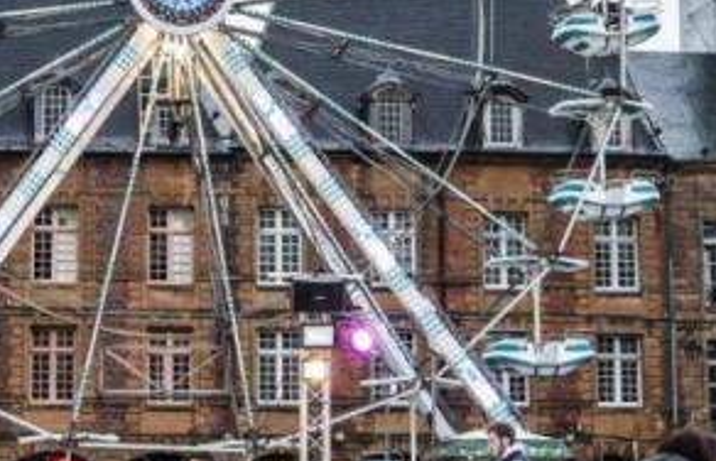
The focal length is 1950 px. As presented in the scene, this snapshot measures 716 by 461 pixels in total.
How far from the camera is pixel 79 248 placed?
131 feet

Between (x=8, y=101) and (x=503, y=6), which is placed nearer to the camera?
(x=8, y=101)

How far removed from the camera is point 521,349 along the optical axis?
24.4 meters

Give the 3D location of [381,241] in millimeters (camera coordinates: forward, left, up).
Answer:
(23733, -277, -133)

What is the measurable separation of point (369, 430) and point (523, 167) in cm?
646

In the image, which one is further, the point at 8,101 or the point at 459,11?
the point at 459,11

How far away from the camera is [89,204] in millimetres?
40119

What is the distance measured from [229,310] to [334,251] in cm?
207

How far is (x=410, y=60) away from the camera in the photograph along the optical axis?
27805 mm

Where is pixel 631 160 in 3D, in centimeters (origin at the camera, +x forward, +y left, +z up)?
(4154, -568, 146)

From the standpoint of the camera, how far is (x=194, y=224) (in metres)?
40.2

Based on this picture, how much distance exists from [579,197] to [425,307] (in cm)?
266

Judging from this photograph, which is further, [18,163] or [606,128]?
[18,163]

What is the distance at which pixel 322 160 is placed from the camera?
24.1 metres

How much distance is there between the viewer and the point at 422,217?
40.8m

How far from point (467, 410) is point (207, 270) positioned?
6008 millimetres

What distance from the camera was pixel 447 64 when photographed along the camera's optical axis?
85.0 feet

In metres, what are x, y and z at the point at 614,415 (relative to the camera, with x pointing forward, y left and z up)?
(40.82, -5.22, -3.79)

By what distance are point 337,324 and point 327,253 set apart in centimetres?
292

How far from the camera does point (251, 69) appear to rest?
78.6ft

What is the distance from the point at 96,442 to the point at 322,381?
117 inches
